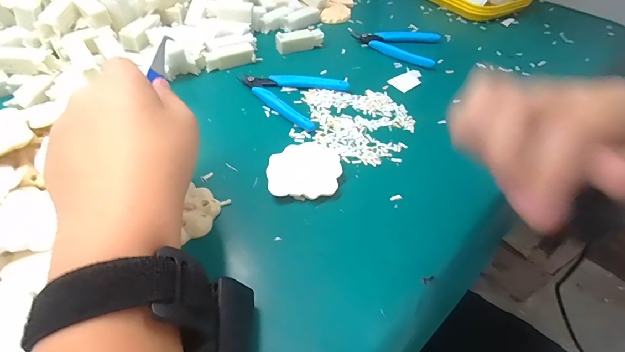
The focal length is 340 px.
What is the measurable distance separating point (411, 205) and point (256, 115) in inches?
7.12

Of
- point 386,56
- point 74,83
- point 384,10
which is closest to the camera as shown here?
point 74,83

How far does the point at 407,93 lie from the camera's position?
398mm

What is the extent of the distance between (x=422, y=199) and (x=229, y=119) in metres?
0.205

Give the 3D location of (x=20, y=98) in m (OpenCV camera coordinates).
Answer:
(-0.284, -0.075, 0.324)

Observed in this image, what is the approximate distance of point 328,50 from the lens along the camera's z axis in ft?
1.508

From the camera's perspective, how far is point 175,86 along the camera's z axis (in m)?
0.381

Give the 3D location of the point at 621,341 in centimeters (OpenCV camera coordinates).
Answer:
(87.1, 46.6, 98.4)

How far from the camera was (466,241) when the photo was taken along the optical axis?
0.267m

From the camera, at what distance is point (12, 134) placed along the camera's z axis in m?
0.264

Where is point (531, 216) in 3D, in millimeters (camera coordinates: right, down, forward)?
(102, 19, 161)

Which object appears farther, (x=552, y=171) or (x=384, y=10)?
(x=384, y=10)

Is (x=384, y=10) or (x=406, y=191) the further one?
(x=384, y=10)

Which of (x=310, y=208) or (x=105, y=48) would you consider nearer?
(x=310, y=208)

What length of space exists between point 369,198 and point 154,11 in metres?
0.360

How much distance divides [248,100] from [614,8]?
1163mm

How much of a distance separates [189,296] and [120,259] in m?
0.032

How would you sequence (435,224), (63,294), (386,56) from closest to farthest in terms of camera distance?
(63,294), (435,224), (386,56)

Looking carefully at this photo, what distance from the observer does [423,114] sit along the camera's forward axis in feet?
1.208

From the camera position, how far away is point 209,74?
1.320 ft

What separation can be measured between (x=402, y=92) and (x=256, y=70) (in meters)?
0.180

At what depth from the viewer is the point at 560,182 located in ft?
0.506

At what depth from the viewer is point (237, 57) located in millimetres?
412
